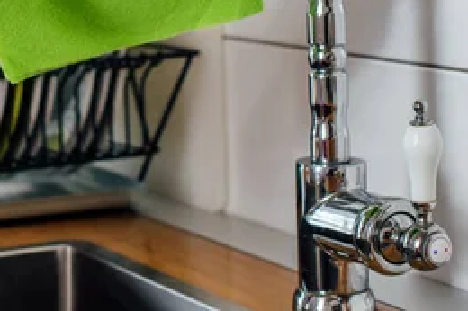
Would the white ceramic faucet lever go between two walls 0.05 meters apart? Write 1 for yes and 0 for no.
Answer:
1
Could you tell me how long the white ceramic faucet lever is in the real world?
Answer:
0.06 meters
